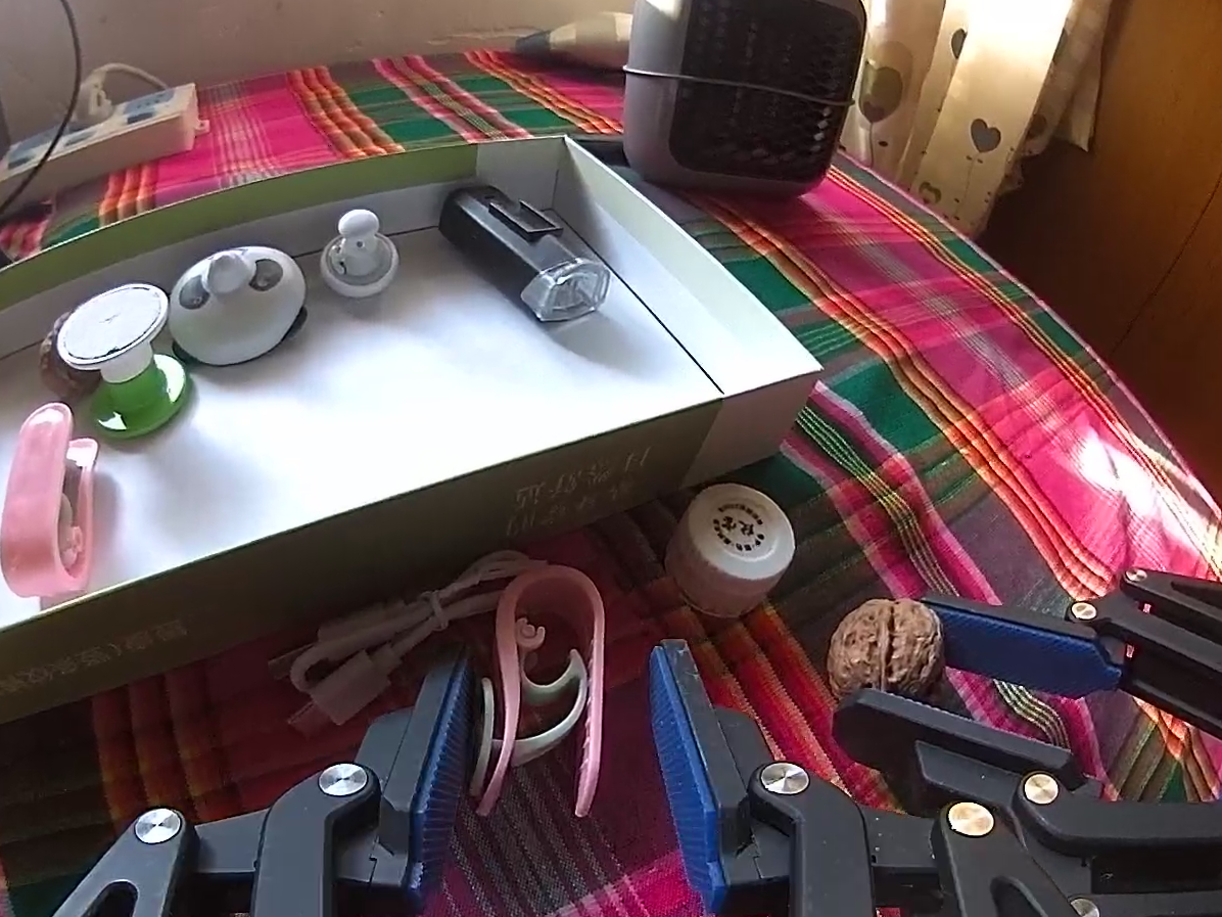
I need the width of the white round gadget at (727, 558). A rough figure will do. Say it as you would aloud.
=> One inch
What depth would a depth sensor at the camera report for the box at (427, 428)? A rough figure will do. Say it as you would aloud.
=> Seven inches
